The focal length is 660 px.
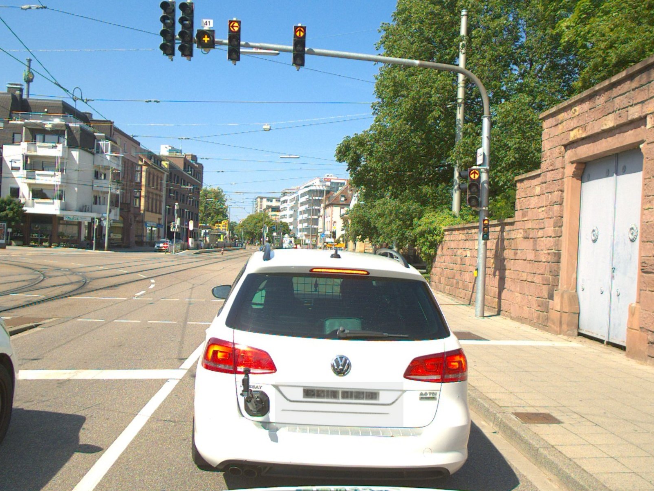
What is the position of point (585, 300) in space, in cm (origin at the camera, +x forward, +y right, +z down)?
(1145, 444, 89)

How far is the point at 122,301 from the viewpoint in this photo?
15.8m

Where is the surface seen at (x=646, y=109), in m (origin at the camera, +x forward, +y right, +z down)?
(9.15, 4.38, -1.77)

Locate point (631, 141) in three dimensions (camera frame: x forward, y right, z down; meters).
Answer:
(9.69, 4.43, -1.44)

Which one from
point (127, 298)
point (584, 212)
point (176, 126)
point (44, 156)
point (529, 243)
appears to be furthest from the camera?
point (44, 156)

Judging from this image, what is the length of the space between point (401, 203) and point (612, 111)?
2919 centimetres

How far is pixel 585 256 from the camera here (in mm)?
11496

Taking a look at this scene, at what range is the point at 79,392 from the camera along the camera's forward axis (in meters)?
6.42

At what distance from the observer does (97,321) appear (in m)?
12.0

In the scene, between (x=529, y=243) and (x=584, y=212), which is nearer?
(x=584, y=212)

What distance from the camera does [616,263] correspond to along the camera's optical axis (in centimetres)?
1042

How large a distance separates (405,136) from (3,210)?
51.2 metres

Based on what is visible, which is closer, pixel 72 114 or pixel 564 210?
pixel 564 210

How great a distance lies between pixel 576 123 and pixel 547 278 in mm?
2769

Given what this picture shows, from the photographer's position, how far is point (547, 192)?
12618 millimetres

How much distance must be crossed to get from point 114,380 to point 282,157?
169 feet

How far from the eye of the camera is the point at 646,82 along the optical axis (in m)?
9.17

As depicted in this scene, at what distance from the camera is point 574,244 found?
1169 centimetres

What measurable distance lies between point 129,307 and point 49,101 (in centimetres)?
6560

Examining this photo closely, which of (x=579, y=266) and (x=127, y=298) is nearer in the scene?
(x=579, y=266)

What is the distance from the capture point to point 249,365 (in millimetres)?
3659

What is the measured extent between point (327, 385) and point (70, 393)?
3922 mm

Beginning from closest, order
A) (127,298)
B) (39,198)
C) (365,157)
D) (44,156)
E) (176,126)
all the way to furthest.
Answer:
(127,298) → (365,157) → (176,126) → (44,156) → (39,198)
